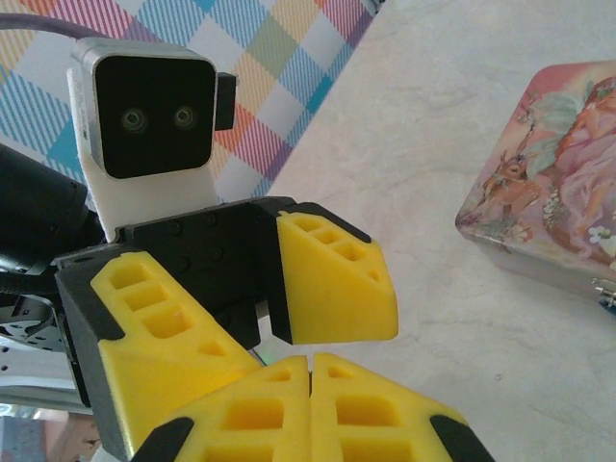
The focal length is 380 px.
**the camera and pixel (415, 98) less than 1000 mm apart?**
yes

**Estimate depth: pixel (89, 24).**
Its depth is about 571 mm.

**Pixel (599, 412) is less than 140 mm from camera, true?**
no

